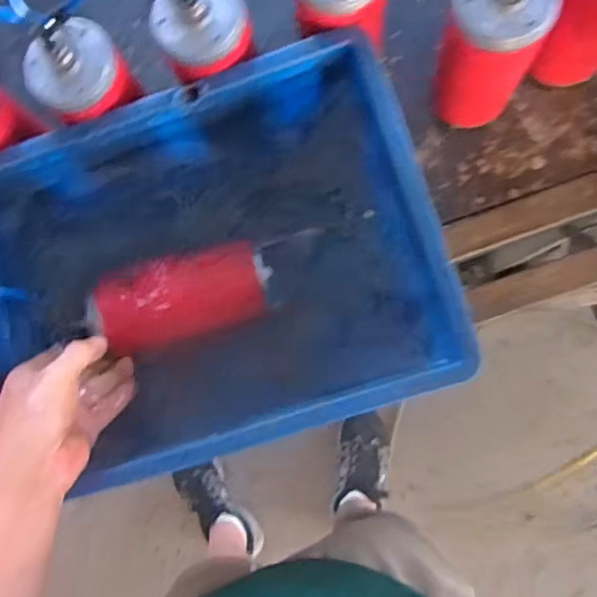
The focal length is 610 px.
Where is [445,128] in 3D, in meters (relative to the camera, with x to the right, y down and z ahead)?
(0.146, -0.172, 0.627)

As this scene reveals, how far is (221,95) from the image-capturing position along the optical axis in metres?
0.514

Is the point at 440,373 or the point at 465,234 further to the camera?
the point at 465,234

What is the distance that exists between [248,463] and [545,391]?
633 millimetres

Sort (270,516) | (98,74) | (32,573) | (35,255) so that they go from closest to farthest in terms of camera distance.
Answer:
(32,573) < (98,74) < (35,255) < (270,516)

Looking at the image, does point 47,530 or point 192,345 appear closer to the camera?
point 47,530

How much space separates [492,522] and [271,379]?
90.2 cm

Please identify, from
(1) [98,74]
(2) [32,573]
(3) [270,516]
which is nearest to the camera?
(2) [32,573]

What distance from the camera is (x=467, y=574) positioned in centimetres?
129.3

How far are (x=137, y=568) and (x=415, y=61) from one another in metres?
1.237

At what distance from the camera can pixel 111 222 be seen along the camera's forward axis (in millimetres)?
620

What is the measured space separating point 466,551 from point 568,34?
1.083 meters

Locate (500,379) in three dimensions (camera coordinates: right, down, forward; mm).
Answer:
(409, 166, 1283)

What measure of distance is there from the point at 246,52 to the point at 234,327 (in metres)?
0.248

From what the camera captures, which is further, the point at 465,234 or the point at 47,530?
the point at 465,234

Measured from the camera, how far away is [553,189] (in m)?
0.612

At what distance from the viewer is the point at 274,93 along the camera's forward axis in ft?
1.738

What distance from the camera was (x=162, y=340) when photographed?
0.565 meters

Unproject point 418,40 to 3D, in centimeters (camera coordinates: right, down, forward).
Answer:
(12.2, -26.7, 63.9)

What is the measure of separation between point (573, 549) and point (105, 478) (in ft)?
3.944

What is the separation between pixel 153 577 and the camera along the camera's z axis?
1381mm

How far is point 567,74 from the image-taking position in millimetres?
560

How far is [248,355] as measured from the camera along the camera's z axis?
603 millimetres
